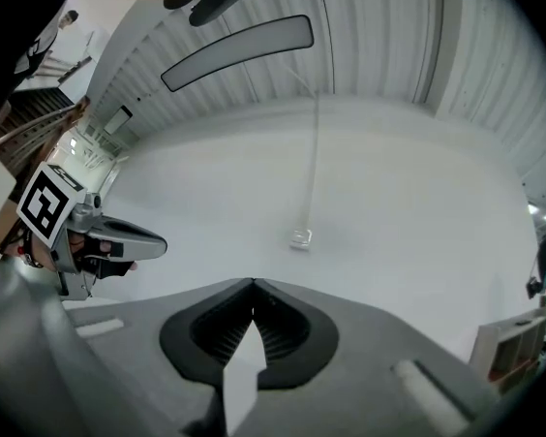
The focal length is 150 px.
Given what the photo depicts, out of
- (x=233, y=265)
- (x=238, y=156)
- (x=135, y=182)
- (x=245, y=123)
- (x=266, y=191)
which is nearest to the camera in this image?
(x=233, y=265)

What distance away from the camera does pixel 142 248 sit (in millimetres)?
139

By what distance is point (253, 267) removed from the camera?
62.3 centimetres

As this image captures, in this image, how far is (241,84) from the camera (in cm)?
97.5

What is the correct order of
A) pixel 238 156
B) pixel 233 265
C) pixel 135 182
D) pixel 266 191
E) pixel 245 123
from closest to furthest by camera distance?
pixel 233 265 < pixel 266 191 < pixel 238 156 < pixel 245 123 < pixel 135 182

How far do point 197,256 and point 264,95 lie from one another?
139.3cm

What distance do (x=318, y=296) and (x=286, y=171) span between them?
2.420 feet

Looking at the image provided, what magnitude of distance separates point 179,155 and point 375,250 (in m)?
1.539

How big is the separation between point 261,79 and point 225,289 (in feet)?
4.778

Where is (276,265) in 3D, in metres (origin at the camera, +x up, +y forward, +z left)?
(-0.199, 0.606, -0.016)

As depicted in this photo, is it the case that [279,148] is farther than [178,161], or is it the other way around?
[178,161]

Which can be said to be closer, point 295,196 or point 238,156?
point 295,196

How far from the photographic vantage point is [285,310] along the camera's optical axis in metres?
0.075

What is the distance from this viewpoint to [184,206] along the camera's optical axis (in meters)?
0.847

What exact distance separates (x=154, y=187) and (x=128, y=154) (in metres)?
1.736

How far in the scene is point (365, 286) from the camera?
1.634 ft

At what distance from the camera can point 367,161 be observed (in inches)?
26.26

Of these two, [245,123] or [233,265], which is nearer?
[233,265]

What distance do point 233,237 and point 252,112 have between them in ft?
3.467

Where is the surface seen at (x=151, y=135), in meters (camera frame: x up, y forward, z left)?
(1.287, 1.611, 1.872)

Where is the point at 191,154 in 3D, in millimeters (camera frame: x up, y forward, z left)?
(537, 1049, 684)

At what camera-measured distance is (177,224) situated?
80.9 centimetres

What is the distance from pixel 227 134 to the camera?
3.349 feet
